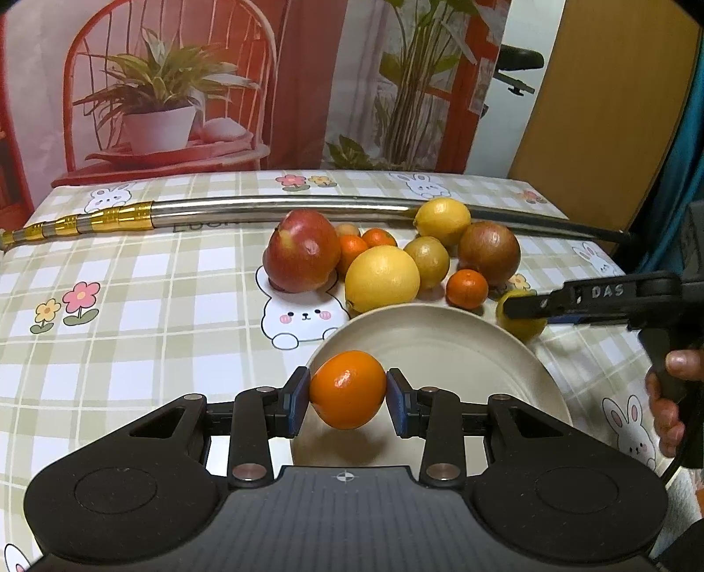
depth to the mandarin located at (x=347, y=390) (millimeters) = 137
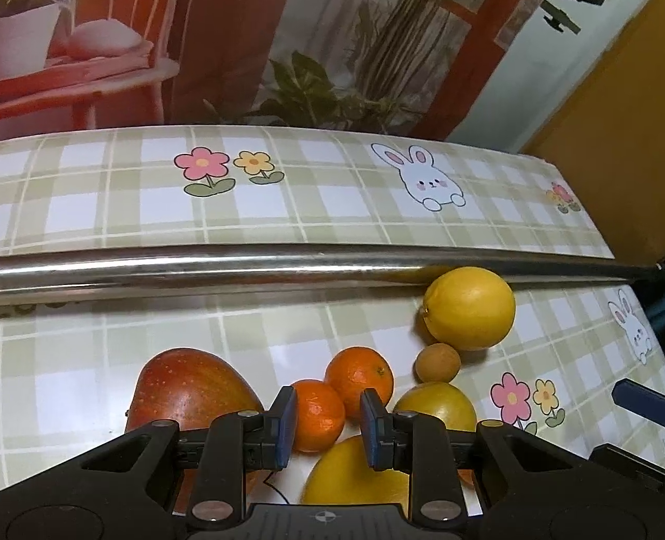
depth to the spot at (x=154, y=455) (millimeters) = 72
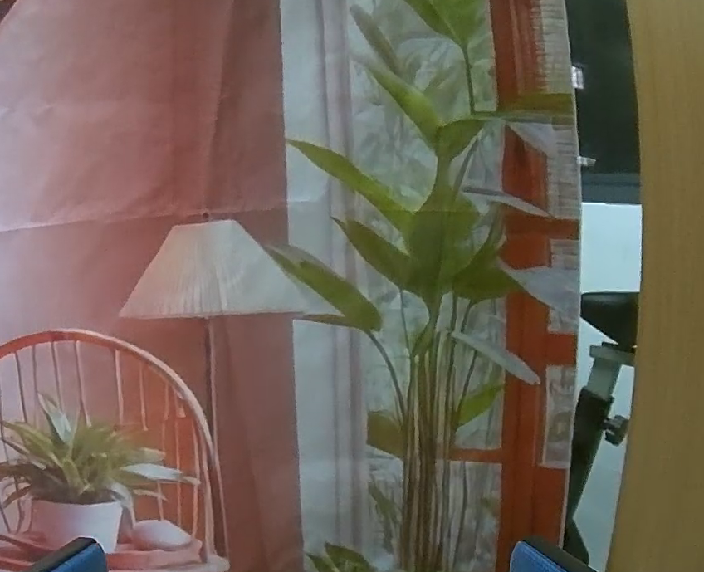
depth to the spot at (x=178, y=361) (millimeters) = 771
